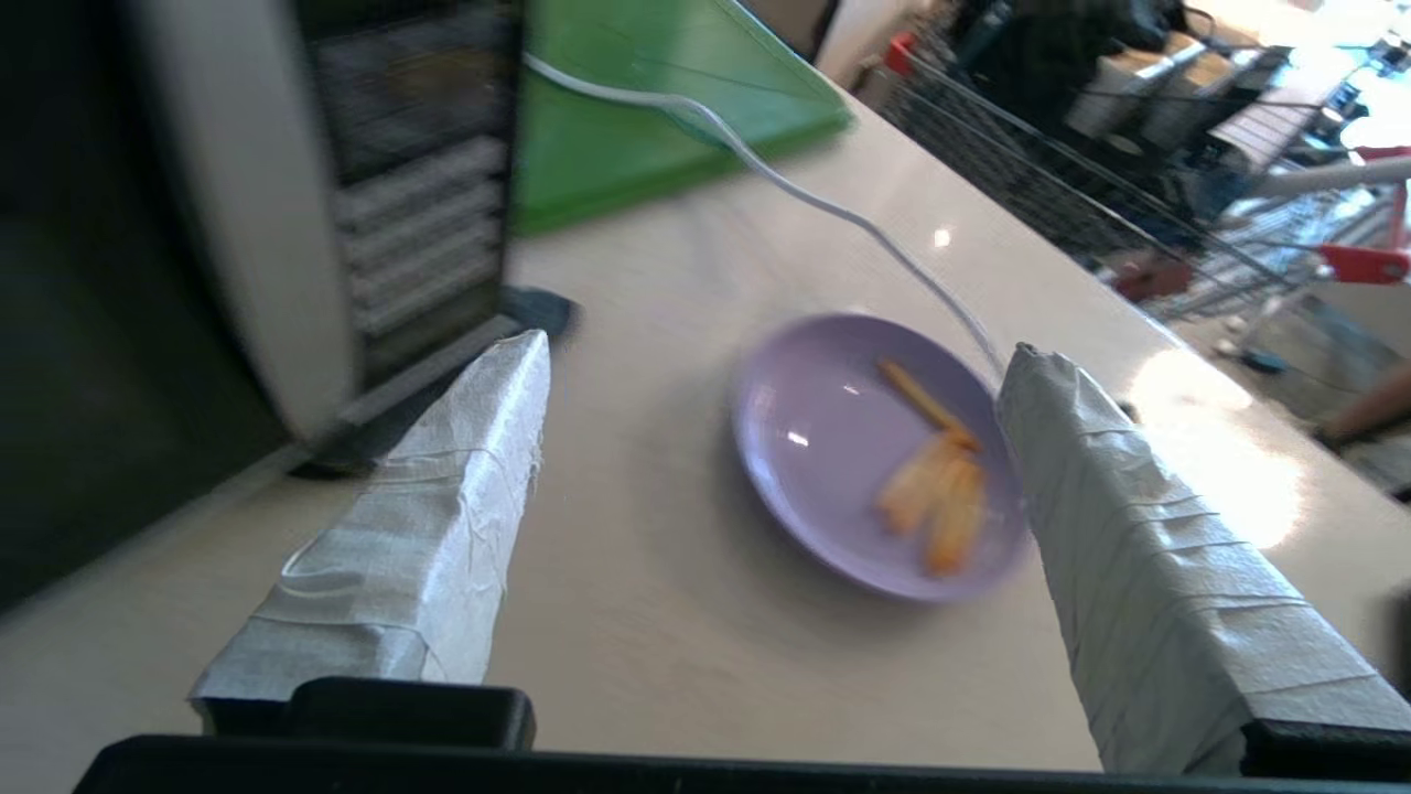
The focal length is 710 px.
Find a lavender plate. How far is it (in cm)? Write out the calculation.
Position in the image: (871, 453)
Edge pixels: (830, 314), (920, 602)
Apparent span = √((920 - 830)² + (602 - 314)²) = 302 px
Actual span ≈ 19.4 cm
Distance from the camera = focal length × actual span / apparent span = 710 × 19.4 / 302 = 45.6 cm
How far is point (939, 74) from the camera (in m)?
1.04
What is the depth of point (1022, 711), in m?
0.39
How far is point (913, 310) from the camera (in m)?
0.55
